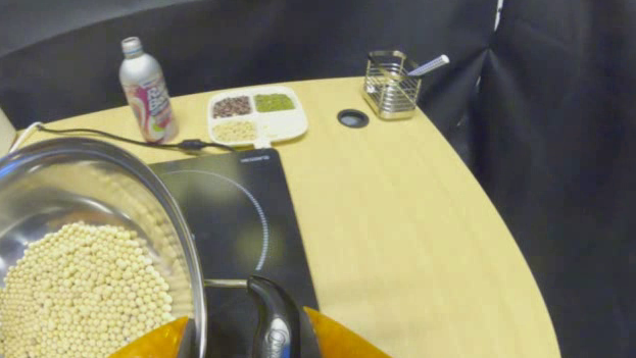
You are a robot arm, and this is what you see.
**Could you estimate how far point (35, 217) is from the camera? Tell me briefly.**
Point (35, 217) has a depth from the camera of 18.4 cm.

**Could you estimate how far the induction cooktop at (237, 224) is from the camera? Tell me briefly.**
The induction cooktop at (237, 224) has a depth from the camera of 32.4 cm.

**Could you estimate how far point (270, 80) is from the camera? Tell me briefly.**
Point (270, 80) has a depth from the camera of 70.8 cm.

